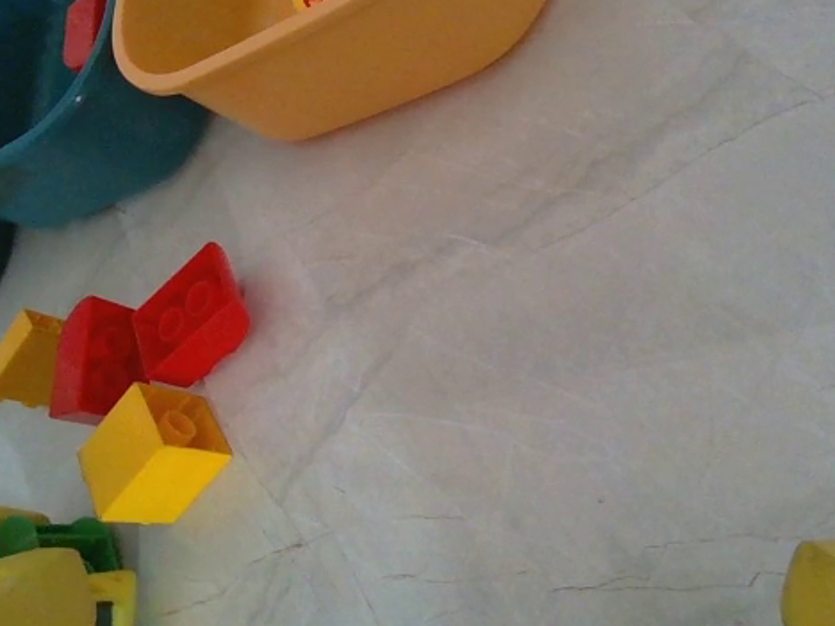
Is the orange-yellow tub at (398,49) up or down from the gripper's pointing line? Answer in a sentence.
You'd move up.

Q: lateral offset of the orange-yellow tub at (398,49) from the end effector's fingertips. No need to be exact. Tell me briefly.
10 mm to the left, roughly.

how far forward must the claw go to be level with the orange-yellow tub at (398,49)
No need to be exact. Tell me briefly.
Something like 165 mm.

